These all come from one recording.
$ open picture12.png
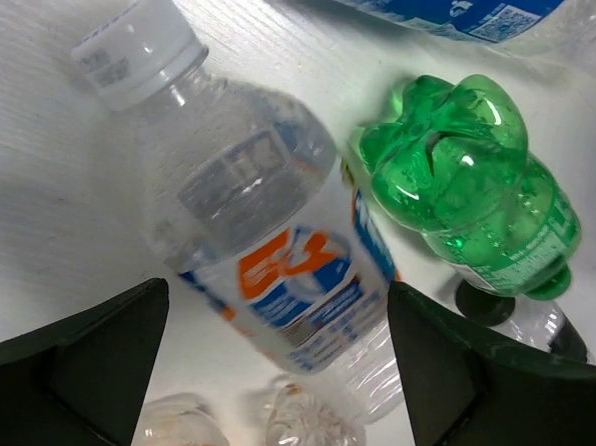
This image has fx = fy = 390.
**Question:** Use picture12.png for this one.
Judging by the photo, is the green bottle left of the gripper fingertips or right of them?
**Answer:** right

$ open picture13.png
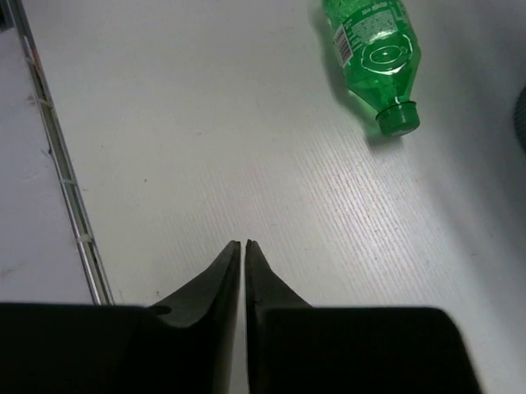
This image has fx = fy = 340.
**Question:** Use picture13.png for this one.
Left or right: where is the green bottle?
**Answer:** right

